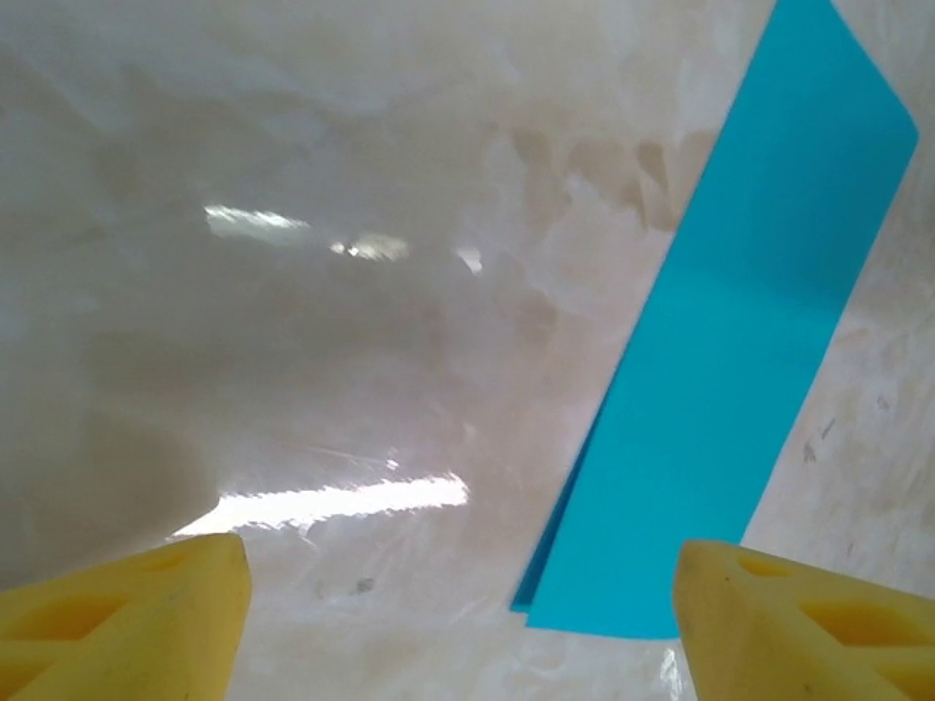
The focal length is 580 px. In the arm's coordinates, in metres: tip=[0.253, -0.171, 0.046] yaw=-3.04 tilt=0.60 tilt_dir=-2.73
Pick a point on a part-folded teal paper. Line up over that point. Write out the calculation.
Part-folded teal paper: at (813, 152)
Going straight down, the gripper lands at: (373, 479)
Offset right in the picture ≈ 0.143 m
Offset up in the picture ≈ 0.071 m
Picture right, in the arm's axes = (cos(yaw), sin(yaw)) = (cos(-3.04), sin(-3.04)) = (-0.995, -0.101)
Picture up, in the arm's axes = (-sin(yaw), cos(yaw)) = (0.101, -0.995)
Move = offset right · picture right + offset up · picture up = 0.143 · (-0.995, -0.101) + 0.071 · (0.101, -0.995) = (-0.135, -0.085) m
Goal = tip + move = (0.253, -0.171) + (-0.135, -0.085) = (0.118, -0.256) m
Distance to move = √((-0.135)² + (-0.085)²) = 0.160 m
Lined up to begin with (within 0.02 m)? 0.160 ≥ 0.02, so no
